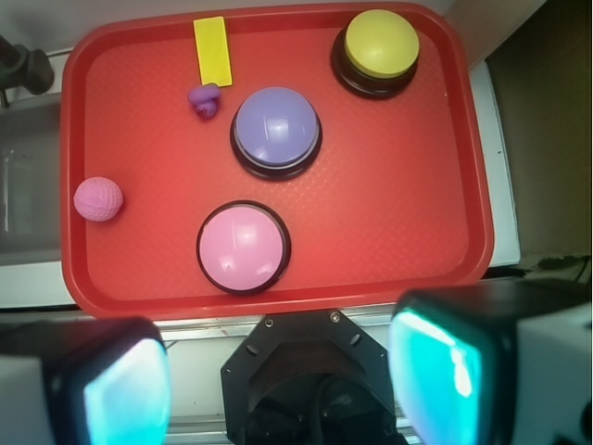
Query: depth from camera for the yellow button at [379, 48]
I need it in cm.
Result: 27.9 cm
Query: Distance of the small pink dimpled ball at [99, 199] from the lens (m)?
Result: 0.266 m
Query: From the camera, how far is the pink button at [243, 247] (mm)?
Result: 259 mm
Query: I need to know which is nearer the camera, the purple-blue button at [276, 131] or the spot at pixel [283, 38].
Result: the purple-blue button at [276, 131]
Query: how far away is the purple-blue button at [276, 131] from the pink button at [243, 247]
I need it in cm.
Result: 10.6 cm
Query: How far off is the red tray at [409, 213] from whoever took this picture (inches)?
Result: 11.7 in
